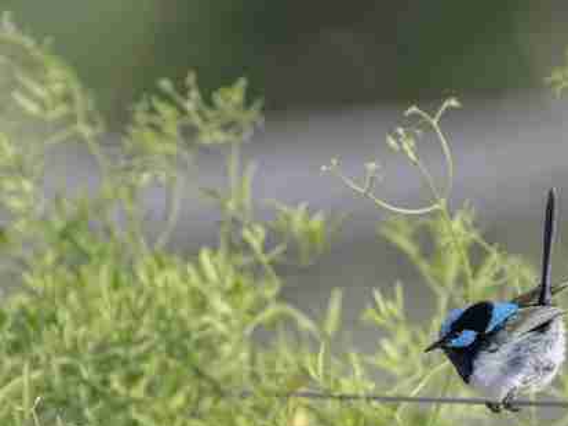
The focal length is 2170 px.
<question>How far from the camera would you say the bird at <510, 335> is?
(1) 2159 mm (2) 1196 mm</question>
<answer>(2)</answer>
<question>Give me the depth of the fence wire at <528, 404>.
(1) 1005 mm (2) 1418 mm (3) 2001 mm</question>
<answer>(1)</answer>
